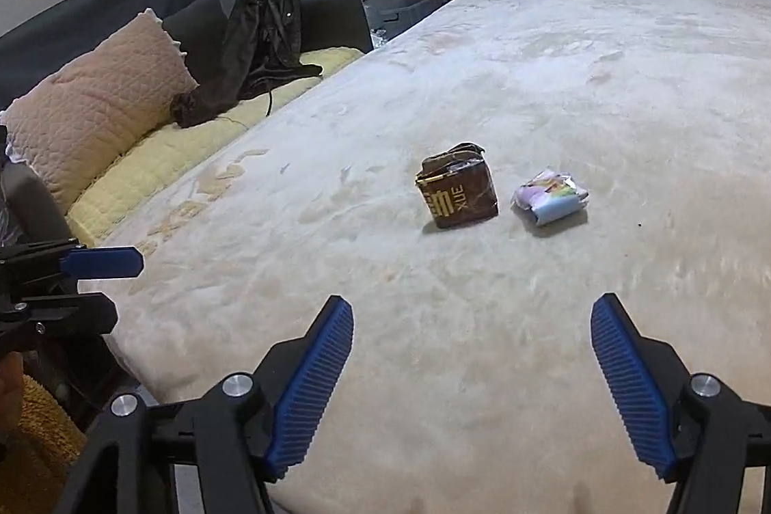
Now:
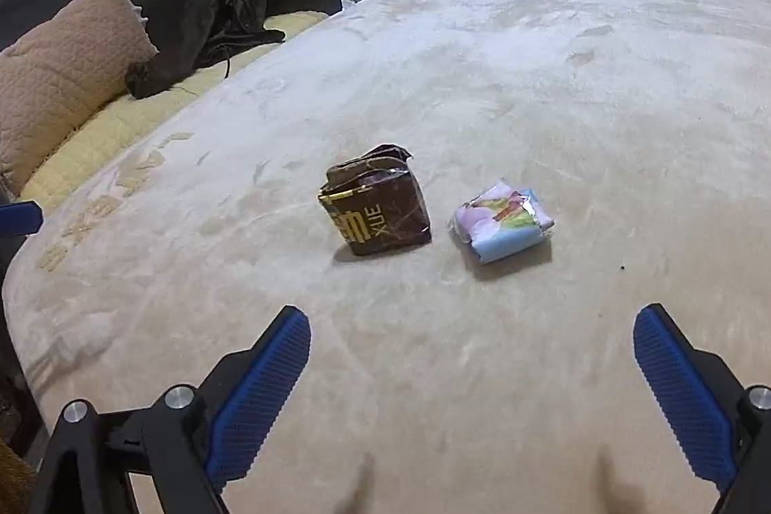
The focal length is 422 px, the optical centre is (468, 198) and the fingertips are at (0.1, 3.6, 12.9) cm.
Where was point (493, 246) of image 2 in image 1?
[547, 210]
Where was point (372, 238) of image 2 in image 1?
[455, 212]
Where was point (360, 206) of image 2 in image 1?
[448, 187]
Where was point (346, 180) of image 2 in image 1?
[437, 167]
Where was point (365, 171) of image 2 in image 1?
[451, 161]
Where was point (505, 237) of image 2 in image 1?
[555, 203]
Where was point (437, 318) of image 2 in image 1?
[510, 262]
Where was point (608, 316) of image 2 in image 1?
[632, 256]
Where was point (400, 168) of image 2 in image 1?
[476, 158]
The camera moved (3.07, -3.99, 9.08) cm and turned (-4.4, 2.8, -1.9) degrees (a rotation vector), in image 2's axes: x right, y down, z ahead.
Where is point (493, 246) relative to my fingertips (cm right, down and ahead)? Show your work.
In image 1: (547, 210)
Lens distortion: small
Without the rotation = (547, 210) rotated by (4.4, -2.8, 1.9) degrees = (526, 180)
Disparity in y = 180 - 246 = -66 px
Pixels from centre = 180 - 198 = -18 px
Depth = (focal length × move down - pixels from centre × move ahead) / disparity = (422 × (-3.99) - (-18) × 9.08) / (-66) = (-1683.78 - (-163.44)) / (-66) = -1520.34 / (-66) = 23.0 cm
Right of the camera = (x - centre x) × depth / focal length = (493 - 468) × 23.0 / 422 = 1.4 cm
Down from the camera = (y - centre y) × depth / focal length = (246 - 198) × 23.0 / 422 = 2.6 cm
Offset = (right, down, depth) - fingertips = (1.4, 2.6, 23.0) - (0.1, 3.6, 12.9) = (1.3, -1.0, 10.1) cm
Would closing now pinch that exact spot? no
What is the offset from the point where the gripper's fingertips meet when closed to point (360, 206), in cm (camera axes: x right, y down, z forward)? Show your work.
In image 1: (448, 187)
Lens distortion: small
Without the rotation = (448, 187) rotated by (4.4, -2.8, 1.9) degrees = (428, 153)
Disparity in x = 428 - 360 = 68 px
Pixels from centre = 428 - 468 = -40 px
Depth = (focal length × move right - pixels from centre × move ahead) / disparity = (422 × 3.07 - (-40) × 9.08) / 68 = (1295.54 - (-363.2)) / 68 = 1658.74 / 68 = 24.4 cm
Right of the camera ≈ -6.4 cm
Down from the camera ≈ 0.5 cm
Offset = (right, down, depth) - fingertips = (-6.4, 0.5, 24.4) - (0.1, 3.6, 12.9) = (-6.5, -3.1, 11.5) cm
Would closing now pinch that exact spot? no
